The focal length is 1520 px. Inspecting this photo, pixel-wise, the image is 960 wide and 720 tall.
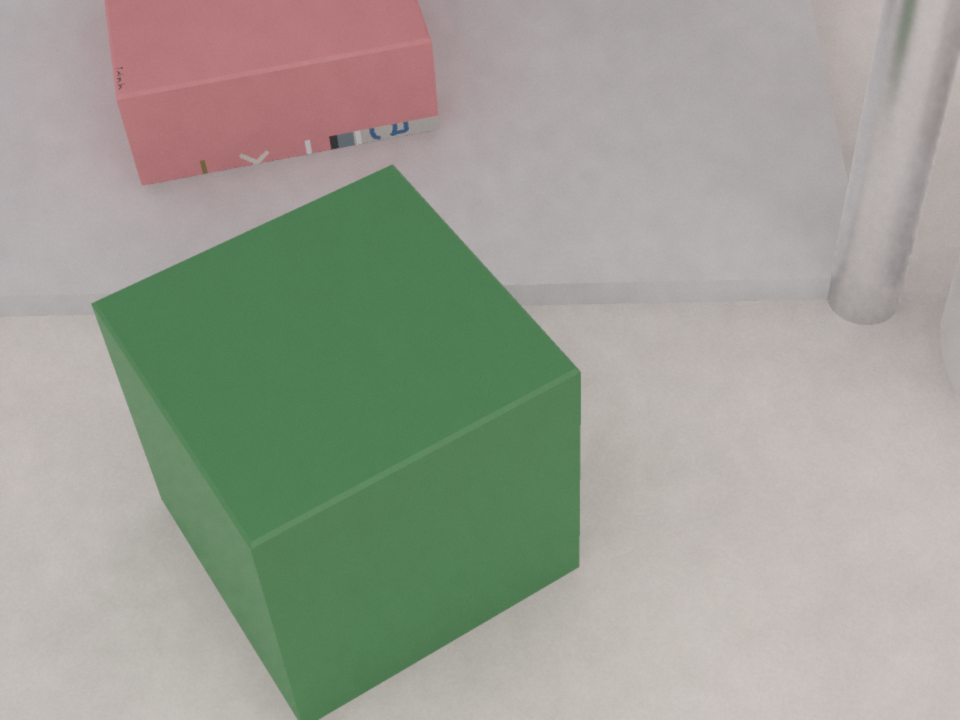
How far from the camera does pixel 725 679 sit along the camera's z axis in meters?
0.29

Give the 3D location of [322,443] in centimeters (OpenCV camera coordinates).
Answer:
(-2.6, 1.4, 24.9)

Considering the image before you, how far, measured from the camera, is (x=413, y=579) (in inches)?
10.66

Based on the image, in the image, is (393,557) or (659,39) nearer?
(393,557)

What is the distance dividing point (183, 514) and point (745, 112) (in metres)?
0.17

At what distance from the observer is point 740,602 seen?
0.30m

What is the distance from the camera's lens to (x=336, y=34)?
361mm

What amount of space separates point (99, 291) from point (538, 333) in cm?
13.2

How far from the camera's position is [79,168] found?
1.236ft

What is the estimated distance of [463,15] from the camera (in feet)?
1.34

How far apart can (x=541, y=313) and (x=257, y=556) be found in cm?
12.7

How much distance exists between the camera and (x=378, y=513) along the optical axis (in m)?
0.25

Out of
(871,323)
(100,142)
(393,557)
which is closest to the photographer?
(393,557)

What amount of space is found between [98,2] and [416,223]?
18.3 cm

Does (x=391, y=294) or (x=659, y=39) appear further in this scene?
(x=659, y=39)

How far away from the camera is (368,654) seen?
279mm

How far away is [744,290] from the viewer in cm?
34.6

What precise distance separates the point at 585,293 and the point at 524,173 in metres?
0.04

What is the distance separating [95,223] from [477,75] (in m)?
0.10

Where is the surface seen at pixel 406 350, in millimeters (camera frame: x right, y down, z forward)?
(-13, -2, 261)

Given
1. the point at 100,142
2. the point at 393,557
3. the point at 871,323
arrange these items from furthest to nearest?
the point at 100,142, the point at 871,323, the point at 393,557

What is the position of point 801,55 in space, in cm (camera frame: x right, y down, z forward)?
(8.3, -7.8, 39.2)
